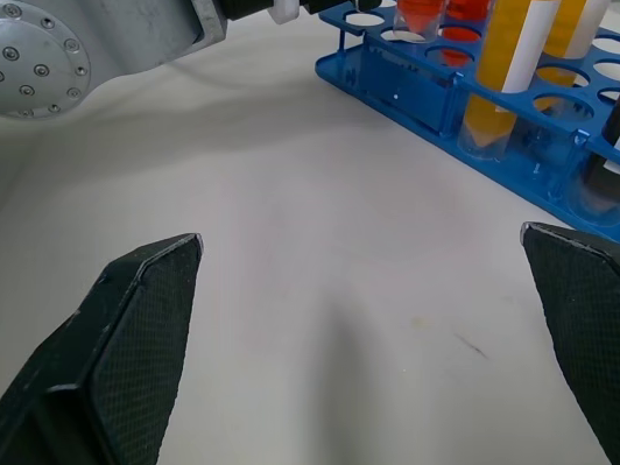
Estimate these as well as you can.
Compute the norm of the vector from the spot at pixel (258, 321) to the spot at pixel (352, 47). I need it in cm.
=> 24.1 centimetres
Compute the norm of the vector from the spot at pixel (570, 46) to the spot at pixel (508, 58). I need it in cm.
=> 6.1 centimetres
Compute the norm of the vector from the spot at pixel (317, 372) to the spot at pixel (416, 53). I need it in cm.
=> 18.5 centimetres
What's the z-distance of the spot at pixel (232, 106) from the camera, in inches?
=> 11.2 inches
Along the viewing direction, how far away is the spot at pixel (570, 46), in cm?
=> 24.1 centimetres
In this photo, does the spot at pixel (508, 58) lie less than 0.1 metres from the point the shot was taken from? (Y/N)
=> N
